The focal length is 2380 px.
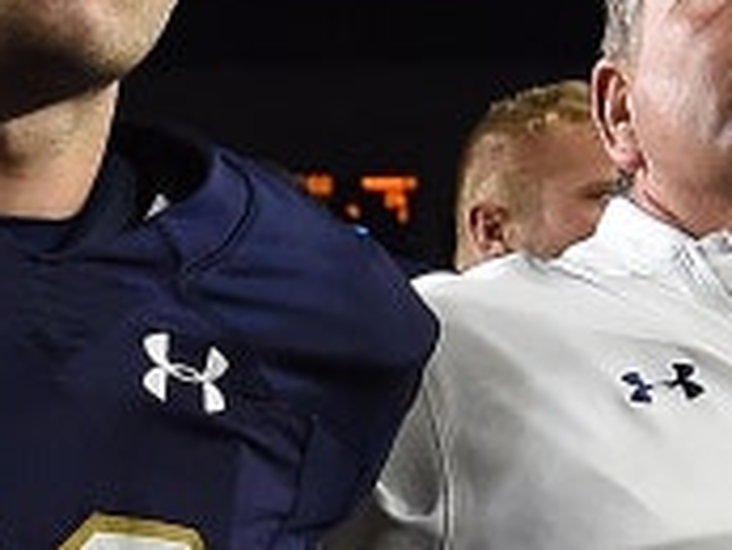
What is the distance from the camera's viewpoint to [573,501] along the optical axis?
4.95ft

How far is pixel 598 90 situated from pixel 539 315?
1.25ft

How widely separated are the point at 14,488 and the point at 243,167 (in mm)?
340

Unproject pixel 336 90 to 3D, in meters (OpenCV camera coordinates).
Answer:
(-0.09, -0.58, 7.54)

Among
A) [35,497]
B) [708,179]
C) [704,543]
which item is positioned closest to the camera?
[35,497]

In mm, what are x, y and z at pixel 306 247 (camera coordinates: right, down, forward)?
(-36, -17, 1483)

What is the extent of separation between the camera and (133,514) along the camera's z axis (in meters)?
1.31

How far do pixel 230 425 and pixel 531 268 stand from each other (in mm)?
425

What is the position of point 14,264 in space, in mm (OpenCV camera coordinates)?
(-193, -6, 1345)

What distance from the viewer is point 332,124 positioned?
24.5ft

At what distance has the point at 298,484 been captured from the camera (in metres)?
1.41

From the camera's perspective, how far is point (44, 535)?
1265 mm

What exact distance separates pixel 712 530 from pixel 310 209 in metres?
0.33

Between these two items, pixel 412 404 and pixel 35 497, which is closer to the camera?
pixel 35 497

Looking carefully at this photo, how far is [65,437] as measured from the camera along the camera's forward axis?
1.29m

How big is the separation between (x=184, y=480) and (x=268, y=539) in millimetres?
79

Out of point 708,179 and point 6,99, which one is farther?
point 708,179

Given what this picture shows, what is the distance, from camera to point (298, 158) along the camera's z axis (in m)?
7.46

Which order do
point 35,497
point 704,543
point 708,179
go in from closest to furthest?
point 35,497
point 704,543
point 708,179

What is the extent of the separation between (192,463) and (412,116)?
6.20m

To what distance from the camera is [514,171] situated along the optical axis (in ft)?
9.65

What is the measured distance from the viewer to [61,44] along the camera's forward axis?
1.36m
